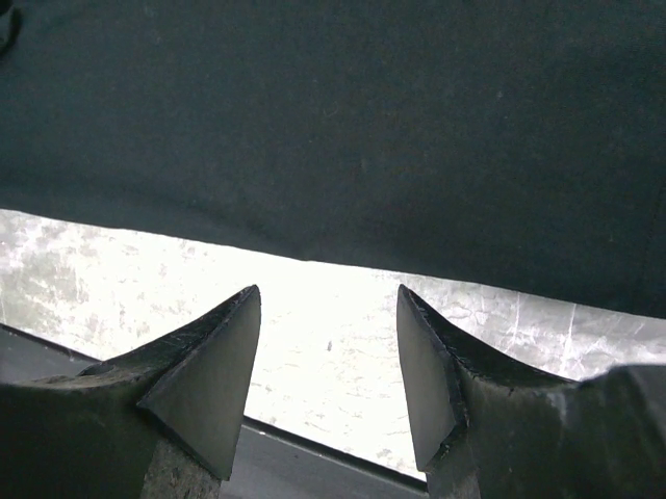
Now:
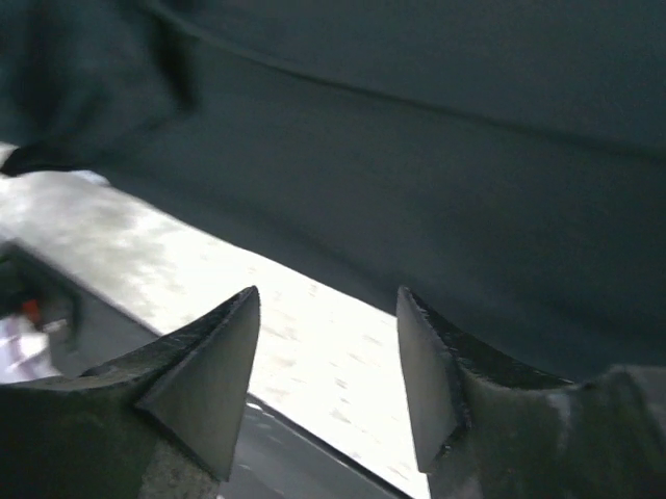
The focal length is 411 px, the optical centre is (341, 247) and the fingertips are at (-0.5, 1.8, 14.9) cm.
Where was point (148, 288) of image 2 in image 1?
[49, 304]
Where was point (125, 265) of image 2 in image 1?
[23, 287]
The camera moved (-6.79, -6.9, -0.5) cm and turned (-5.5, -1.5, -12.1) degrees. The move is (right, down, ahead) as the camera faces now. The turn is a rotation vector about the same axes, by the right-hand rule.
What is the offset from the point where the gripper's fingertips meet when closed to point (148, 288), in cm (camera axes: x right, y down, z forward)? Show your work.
Same point in image 1: (49, 304)
Lens distortion: small
Without the rotation = (49, 304) rotated by (5.5, 1.5, 12.1) degrees = (64, 204)
Parallax in x = 64 - 148 = -84 px
Pixels from centre = 64 - 341 = -277 px
Depth = (focal length * move right - pixels from centre * move ahead) / parallax = (411 * (-6.79) - (-277) * (-0.5)) / (-84) = (-2790.69 - 138.5) / (-84) = -2929.19 / (-84) = 34.9 cm
Right of the camera ~ -16.6 cm
Down from the camera ~ 3.5 cm
Offset = (right, down, depth) - fingertips = (-16.6, 3.5, 34.9) - (-0.5, 1.8, 14.9) = (-16.1, 1.7, 20.0) cm
If I closed now, would that point be between the fingertips? no
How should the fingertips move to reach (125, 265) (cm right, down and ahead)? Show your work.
Same point in image 1: (23, 287)
Lens distortion: small
Without the rotation = (23, 287) rotated by (5.5, 1.5, 12.1) degrees = (42, 182)
Parallax in x = 42 - 125 = -83 px
Pixels from centre = 42 - 341 = -299 px
Depth = (focal length * move right - pixels from centre * move ahead) / parallax = (411 * (-6.79) - (-299) * (-0.5)) / (-83) = (-2790.69 - 149.5) / (-83) = -2940.19 / (-83) = 35.4 cm
Right of the camera ~ -18.8 cm
Down from the camera ~ 1.6 cm
Offset = (right, down, depth) - fingertips = (-18.8, 1.6, 35.4) - (-0.5, 1.8, 14.9) = (-18.3, -0.2, 20.5) cm
If I closed now, would that point be between the fingertips? no
